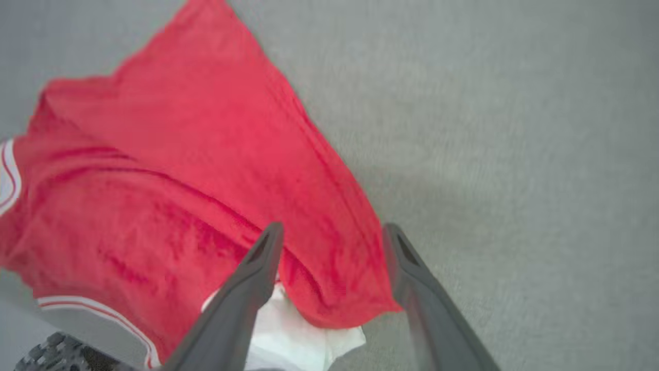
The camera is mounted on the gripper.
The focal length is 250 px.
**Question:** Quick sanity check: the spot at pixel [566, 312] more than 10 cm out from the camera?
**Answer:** yes

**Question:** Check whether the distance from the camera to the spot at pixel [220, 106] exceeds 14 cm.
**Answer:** yes

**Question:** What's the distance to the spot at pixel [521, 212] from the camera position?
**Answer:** 19.3 cm

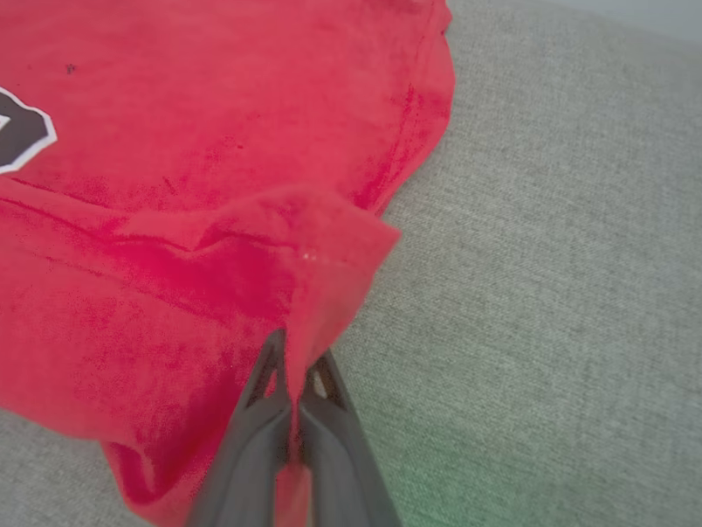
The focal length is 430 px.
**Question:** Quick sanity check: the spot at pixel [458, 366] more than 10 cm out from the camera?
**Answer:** yes

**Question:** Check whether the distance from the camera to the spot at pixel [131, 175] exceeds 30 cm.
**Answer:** no

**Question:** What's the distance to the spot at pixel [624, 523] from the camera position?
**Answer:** 12.3 cm

